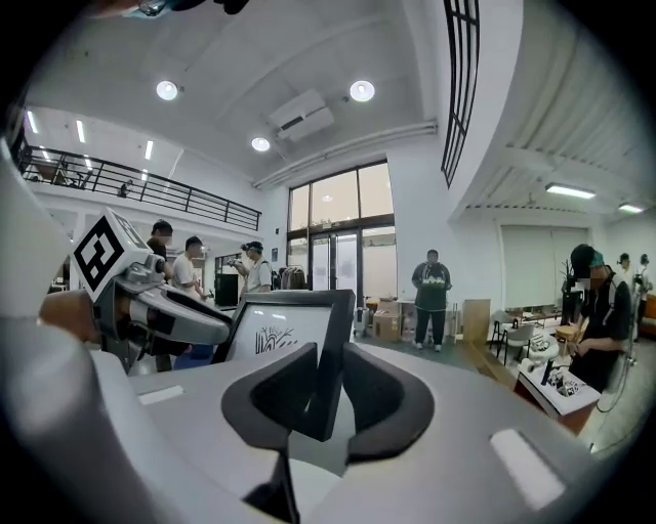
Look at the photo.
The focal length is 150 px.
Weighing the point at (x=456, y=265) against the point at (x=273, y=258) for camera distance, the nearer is the point at (x=456, y=265).
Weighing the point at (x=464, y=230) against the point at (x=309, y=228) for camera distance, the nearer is the point at (x=464, y=230).
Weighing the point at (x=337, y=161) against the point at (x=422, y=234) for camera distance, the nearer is the point at (x=422, y=234).
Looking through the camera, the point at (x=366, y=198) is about 4.07 m away.
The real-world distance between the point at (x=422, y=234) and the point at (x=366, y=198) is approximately 1.85 m.
